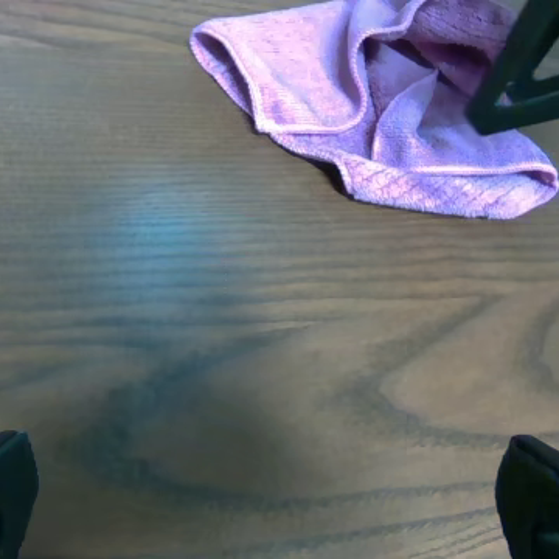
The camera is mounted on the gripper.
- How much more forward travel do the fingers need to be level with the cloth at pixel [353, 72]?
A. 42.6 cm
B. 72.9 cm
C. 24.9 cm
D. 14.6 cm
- C
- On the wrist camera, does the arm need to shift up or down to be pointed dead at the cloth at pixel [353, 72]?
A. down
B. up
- B
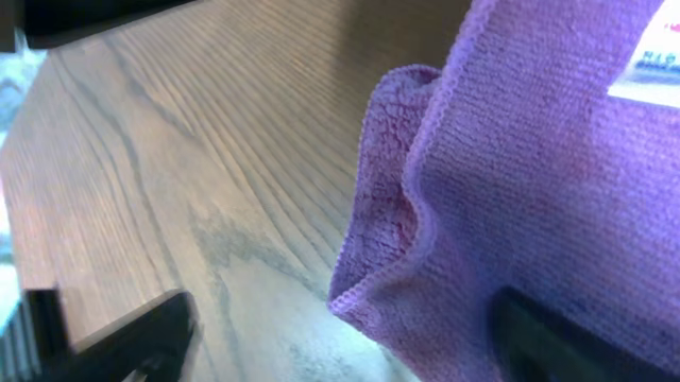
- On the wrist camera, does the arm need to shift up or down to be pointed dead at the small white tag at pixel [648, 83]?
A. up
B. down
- A
